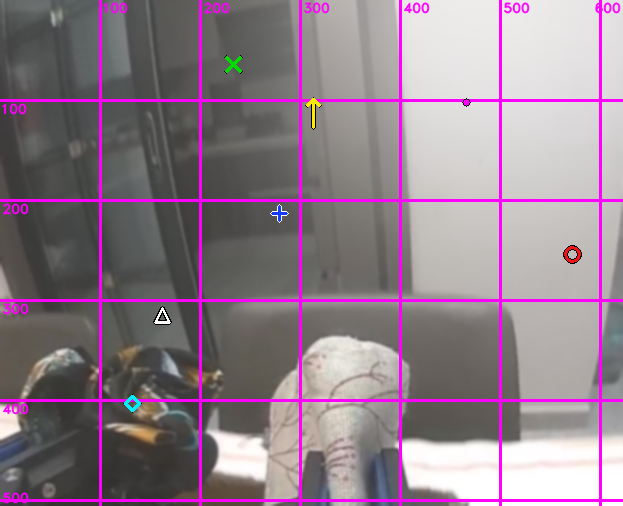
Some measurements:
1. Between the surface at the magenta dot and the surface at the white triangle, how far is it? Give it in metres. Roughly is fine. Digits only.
1.3
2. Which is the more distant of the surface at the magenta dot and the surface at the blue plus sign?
surface at the blue plus sign
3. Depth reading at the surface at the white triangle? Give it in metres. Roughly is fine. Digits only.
1.7
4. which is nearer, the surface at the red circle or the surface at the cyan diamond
surface at the cyan diamond
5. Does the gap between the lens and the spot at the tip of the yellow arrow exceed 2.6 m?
no
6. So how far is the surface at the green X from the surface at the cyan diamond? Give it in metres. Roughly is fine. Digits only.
3.5
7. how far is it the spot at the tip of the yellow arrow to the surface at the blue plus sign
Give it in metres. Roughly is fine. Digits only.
2.0
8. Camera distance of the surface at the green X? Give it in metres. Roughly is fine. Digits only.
3.3
